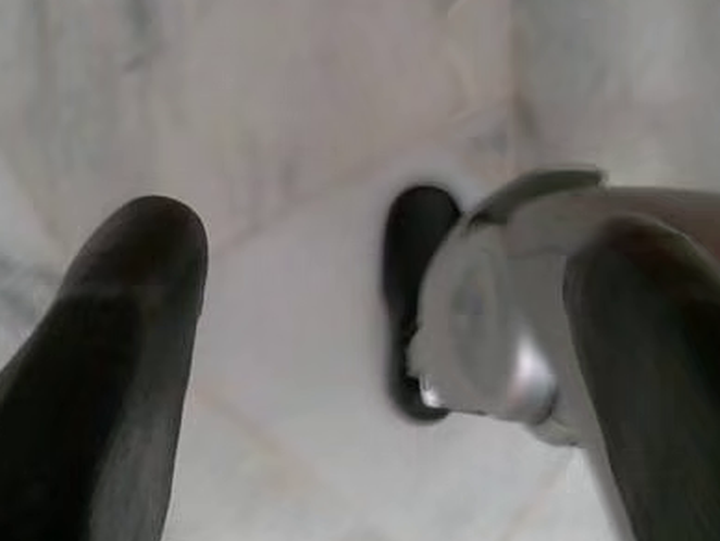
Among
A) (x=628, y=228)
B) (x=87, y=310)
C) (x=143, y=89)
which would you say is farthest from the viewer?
(x=143, y=89)

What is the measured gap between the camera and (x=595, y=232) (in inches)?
4.10

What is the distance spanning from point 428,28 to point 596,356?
57.2 cm

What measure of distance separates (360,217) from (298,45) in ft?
0.501

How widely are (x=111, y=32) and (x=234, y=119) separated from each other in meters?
0.125

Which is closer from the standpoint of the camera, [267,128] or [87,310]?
[87,310]

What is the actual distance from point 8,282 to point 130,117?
0.174 meters

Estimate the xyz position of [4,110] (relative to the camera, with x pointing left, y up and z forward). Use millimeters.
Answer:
(298, 134, 618)

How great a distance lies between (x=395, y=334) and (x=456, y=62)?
0.235 meters

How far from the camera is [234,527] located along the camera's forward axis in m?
0.660

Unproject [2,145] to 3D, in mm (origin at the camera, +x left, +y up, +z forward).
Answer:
(300, 105, 621)

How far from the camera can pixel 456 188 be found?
642 mm

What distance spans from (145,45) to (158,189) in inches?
4.76

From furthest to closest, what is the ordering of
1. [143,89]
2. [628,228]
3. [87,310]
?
[143,89] → [628,228] → [87,310]

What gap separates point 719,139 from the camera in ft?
2.151

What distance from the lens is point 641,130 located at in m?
0.649

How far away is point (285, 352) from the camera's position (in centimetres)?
64.6

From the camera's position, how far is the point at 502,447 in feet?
2.180

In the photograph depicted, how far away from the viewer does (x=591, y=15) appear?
63.5cm

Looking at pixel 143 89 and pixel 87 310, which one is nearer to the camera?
pixel 87 310

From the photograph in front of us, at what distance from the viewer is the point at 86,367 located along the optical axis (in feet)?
0.208

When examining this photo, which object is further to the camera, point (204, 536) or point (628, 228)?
point (204, 536)

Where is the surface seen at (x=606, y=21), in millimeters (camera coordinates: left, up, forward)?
(-208, 210, 636)
